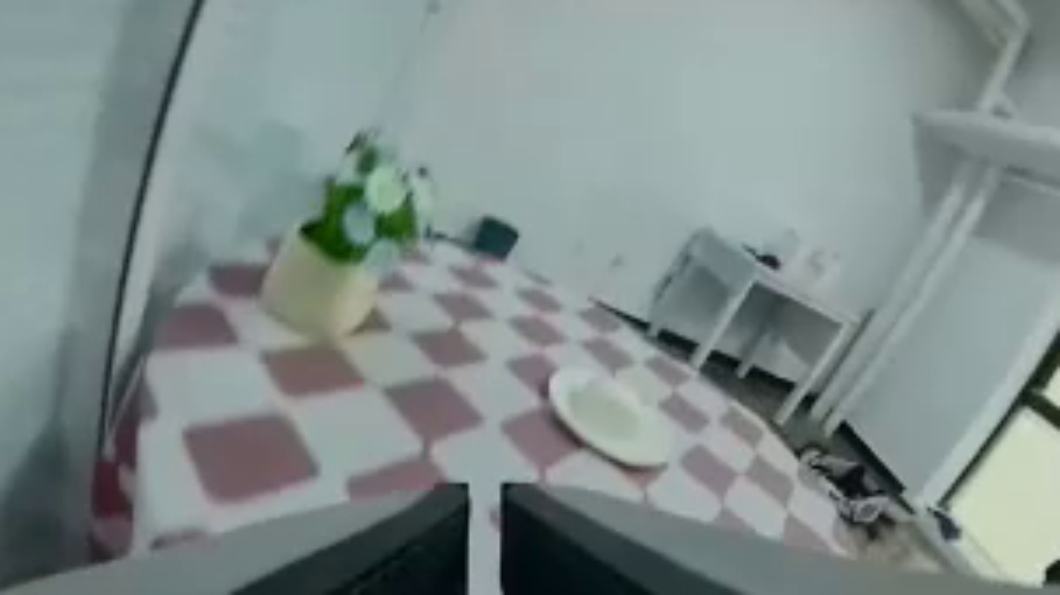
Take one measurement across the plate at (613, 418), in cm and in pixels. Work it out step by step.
Physical span ≈ 16.1 cm
Edge pixels: (553, 373), (668, 465)
Span in the image = √((668 - 553)² + (465 - 373)²) = 147 px
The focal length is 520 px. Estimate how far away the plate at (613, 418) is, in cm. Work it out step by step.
Depth = focal length × physical span / span in the image = 520 × 16.1 / 147 = 57.0 cm
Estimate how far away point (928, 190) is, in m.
2.955
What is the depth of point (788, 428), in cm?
275.3
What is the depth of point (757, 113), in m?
2.754
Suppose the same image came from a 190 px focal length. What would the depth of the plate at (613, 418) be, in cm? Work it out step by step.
Depth = focal length × physical span / span in the image = 190 × 16.1 / 147 = 20.8 cm
